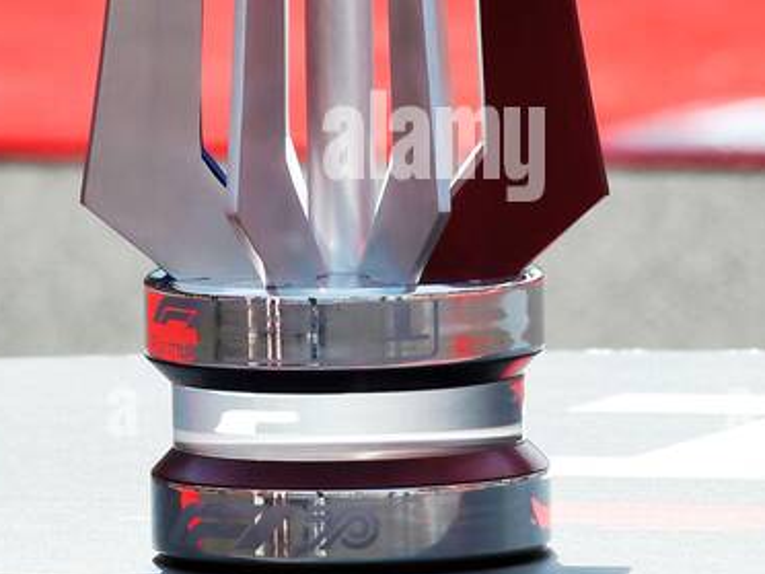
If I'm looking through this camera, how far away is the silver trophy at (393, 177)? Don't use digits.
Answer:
one hundred fifty centimetres
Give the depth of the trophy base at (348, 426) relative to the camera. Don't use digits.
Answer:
one hundred forty-six centimetres
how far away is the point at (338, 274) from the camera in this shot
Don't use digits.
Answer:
one hundred fifty-one centimetres
